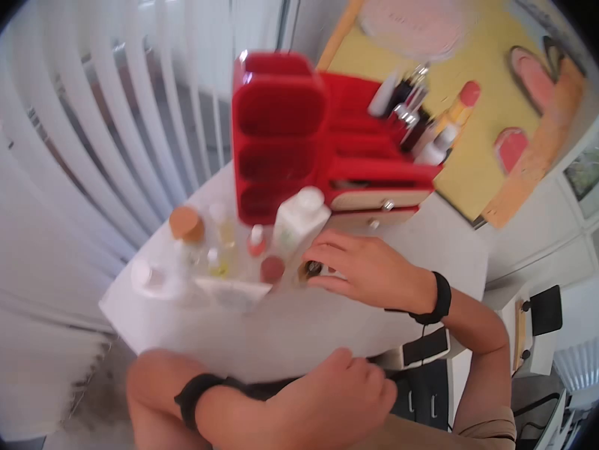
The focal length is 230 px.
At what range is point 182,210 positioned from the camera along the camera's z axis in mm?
320

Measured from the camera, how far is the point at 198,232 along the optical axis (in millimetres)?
344

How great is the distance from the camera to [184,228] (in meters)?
0.316

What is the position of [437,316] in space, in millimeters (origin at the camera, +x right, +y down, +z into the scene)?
(175, 111, 233)

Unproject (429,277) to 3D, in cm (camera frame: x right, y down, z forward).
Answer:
(15.8, 6.1, 24.1)

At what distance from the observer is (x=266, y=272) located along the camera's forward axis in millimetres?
291

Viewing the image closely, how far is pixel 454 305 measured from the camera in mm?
246

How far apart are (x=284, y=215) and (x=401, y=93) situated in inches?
11.41

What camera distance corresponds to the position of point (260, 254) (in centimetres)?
38.2

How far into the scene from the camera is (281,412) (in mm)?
111

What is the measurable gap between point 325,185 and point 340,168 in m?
0.034

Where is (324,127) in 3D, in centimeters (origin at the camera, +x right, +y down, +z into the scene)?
(3.4, -13.2, 28.8)

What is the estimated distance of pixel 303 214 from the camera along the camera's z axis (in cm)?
26.7

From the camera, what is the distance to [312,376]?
147 mm
